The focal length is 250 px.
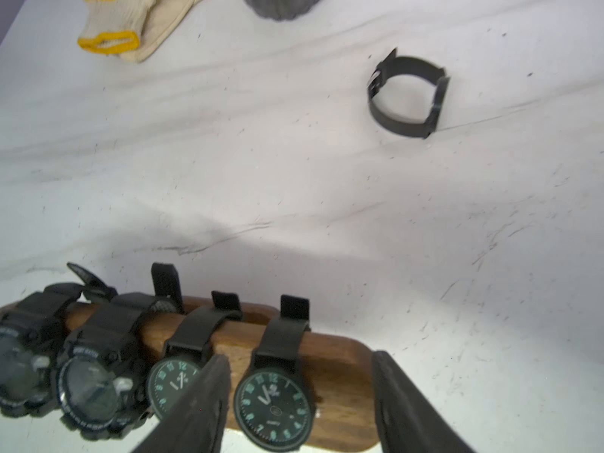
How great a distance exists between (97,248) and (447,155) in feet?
1.140

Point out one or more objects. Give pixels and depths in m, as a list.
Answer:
- loose watch (407, 97): 0.238 m
- table (331, 197): 0.232 m
- stand (335, 353): 0.128 m

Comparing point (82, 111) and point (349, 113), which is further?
point (82, 111)

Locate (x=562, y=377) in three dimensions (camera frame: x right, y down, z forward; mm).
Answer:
(185, 100, 187)

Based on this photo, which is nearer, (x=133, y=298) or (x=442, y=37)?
(x=133, y=298)

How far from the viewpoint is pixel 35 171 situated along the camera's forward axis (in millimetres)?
286

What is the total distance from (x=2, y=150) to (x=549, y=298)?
57.8 cm

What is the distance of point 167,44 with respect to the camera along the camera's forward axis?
29.2cm

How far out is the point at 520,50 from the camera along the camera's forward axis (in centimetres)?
23.1

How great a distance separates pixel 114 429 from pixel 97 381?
24mm

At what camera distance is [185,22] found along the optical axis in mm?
293

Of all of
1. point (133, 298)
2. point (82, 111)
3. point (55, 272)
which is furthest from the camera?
point (82, 111)

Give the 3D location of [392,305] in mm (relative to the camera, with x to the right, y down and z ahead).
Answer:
(73, 59, 210)

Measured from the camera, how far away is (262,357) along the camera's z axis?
4.97 inches

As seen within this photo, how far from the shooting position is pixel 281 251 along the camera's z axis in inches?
9.04

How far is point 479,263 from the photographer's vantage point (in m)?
0.206

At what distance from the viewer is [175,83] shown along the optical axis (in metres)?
0.280

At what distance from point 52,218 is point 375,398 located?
0.354 meters
